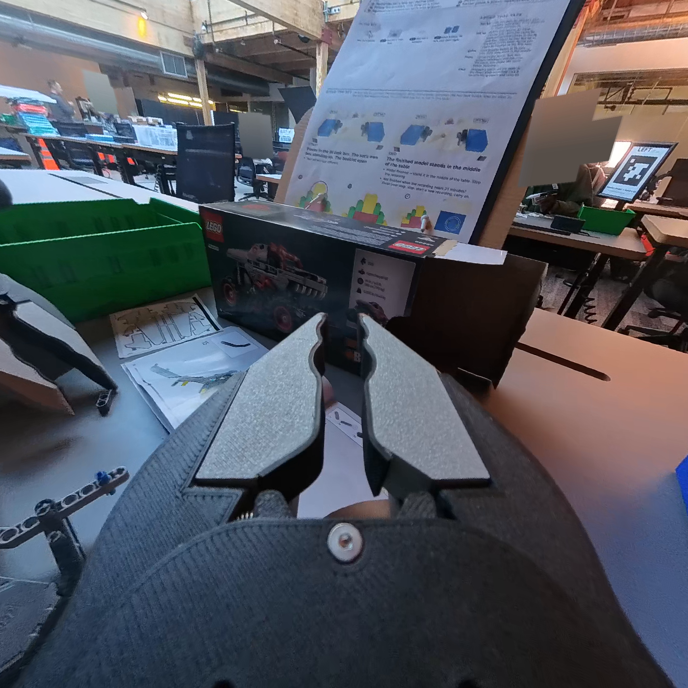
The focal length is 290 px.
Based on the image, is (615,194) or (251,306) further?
(615,194)

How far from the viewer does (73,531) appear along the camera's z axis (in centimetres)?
16.0

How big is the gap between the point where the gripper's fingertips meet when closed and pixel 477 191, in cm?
29.3

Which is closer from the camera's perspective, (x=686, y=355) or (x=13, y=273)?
(x=13, y=273)

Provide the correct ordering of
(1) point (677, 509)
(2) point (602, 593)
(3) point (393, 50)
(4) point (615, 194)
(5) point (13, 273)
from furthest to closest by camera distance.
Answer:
(4) point (615, 194), (3) point (393, 50), (5) point (13, 273), (1) point (677, 509), (2) point (602, 593)

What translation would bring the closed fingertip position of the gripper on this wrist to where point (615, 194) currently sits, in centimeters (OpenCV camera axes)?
(169.9, -91.9, 165.1)

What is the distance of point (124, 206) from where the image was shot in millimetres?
499

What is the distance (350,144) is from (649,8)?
7.71 metres

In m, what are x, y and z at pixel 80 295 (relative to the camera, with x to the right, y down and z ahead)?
(-0.315, -0.058, 0.345)

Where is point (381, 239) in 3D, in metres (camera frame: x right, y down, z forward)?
(0.034, -0.094, 0.262)

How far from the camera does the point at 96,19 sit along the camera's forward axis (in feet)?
15.77

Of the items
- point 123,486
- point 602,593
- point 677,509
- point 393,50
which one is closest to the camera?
point 602,593

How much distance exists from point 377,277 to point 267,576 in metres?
0.23

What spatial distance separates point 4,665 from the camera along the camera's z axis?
0.11m

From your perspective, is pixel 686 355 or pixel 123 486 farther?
pixel 686 355

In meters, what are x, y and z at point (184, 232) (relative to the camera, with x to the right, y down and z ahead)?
(-0.221, -0.155, 0.400)

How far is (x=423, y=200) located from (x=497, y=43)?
0.662 feet

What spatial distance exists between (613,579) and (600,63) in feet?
24.75

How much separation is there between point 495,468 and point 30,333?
347 millimetres

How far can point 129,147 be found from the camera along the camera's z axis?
3.21 meters

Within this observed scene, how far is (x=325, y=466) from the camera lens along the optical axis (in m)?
0.22

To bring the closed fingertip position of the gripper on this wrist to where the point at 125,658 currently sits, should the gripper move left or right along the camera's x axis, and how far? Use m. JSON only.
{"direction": "left", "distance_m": 0.028}

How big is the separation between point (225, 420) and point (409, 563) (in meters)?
0.05

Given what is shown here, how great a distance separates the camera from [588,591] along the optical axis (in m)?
0.05

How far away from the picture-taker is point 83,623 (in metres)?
0.04

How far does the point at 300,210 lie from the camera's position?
349 mm

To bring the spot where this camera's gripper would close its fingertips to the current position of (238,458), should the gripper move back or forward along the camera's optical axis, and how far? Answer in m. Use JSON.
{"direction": "back", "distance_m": 0.085}
